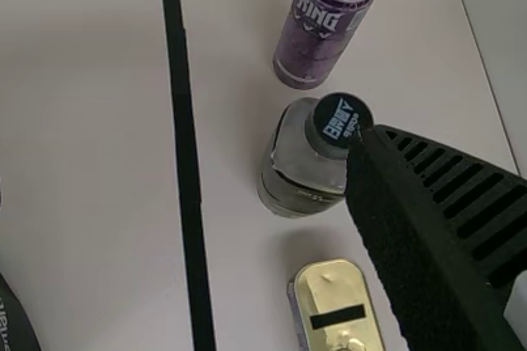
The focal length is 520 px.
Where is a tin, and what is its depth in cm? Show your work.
Location: (339, 330)
Endpoints: (300, 342), (377, 323)
Size in pixels = √((377 - 300)² + (342 - 323)²) = 79 px
Actual size ≈ 6.0 cm
Distance from the camera = focal length · actual size / size in pixels = 520 · 6.0 / 79 = 39.5 cm
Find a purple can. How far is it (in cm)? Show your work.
Location: (323, 18)
Endpoints: (293, 0), (355, 31)
Size in pixels = √((355 - 293)² + (31 - 0)²) = 69 px
Actual size ≈ 5.4 cm
Distance from the camera = focal length · actual size / size in pixels = 520 · 5.4 / 69 = 40.7 cm
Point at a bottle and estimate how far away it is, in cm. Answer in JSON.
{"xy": [305, 164], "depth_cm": 34.0}
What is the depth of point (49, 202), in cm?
45.0
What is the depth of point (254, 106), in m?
0.493
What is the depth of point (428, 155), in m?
0.094
